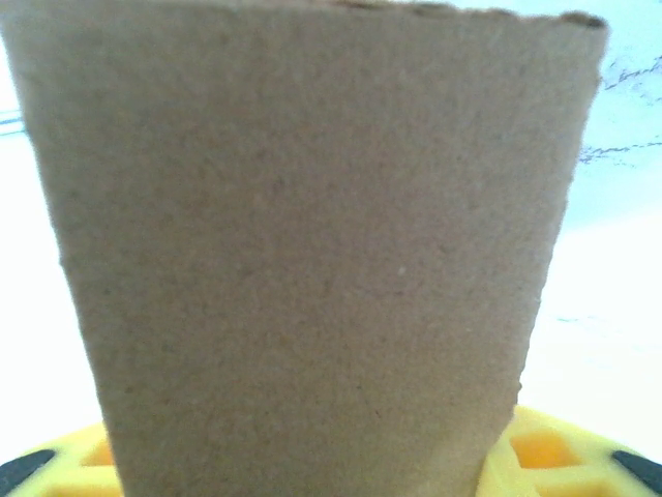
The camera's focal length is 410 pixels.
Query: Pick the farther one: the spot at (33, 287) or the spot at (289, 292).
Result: spot at (33, 287)
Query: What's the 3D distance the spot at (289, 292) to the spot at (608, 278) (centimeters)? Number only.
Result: 17.0
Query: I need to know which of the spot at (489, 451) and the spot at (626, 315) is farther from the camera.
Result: spot at (626, 315)
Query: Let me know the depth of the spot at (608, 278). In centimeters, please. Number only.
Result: 17.0
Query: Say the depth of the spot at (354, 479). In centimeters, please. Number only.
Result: 6.2
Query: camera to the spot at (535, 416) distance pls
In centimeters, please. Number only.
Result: 7.3
